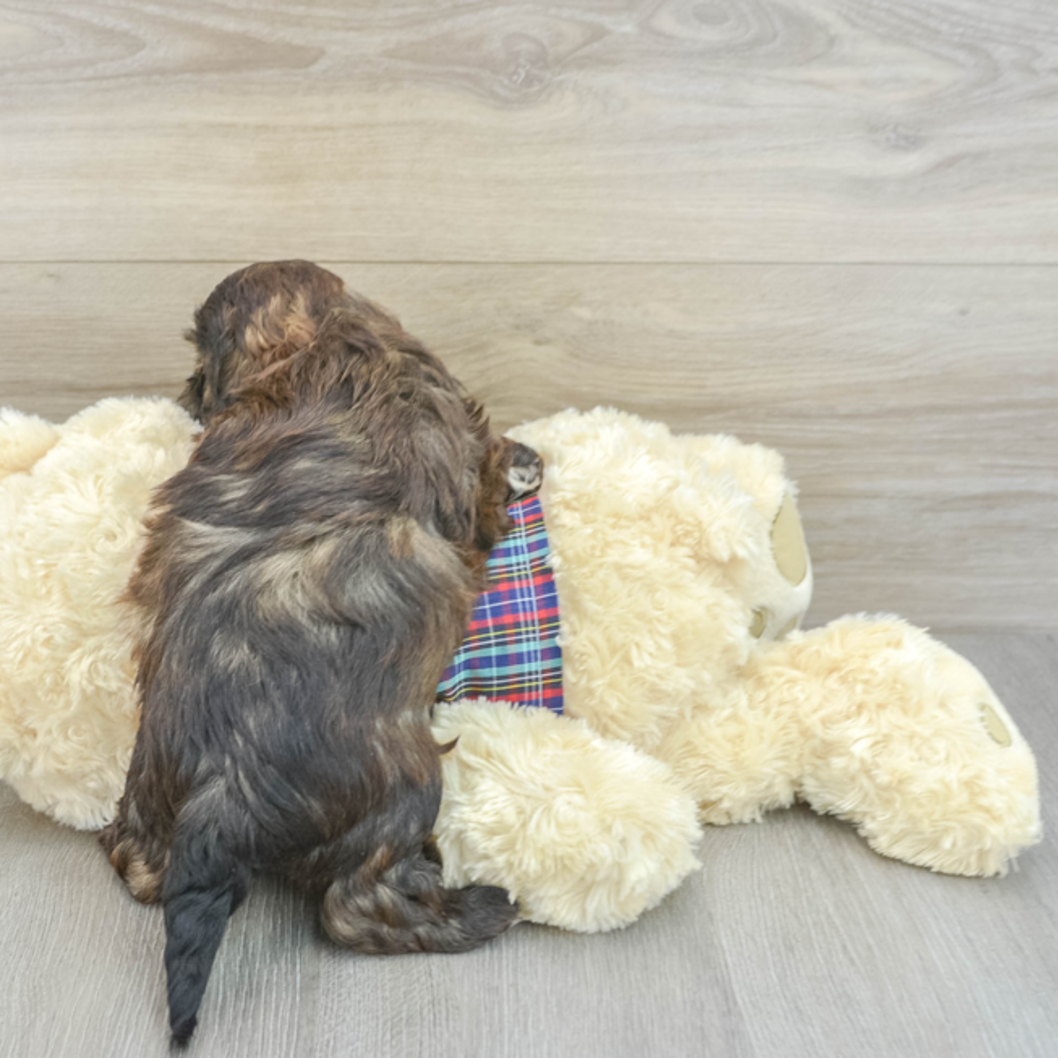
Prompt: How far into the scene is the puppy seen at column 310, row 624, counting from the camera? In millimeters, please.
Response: 568 mm.

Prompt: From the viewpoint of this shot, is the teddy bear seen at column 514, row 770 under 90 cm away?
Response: Yes.

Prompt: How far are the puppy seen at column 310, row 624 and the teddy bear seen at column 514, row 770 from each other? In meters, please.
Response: 0.097 m.

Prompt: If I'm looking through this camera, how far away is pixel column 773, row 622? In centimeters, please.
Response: 67.1 cm.

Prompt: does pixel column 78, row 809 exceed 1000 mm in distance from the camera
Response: No.

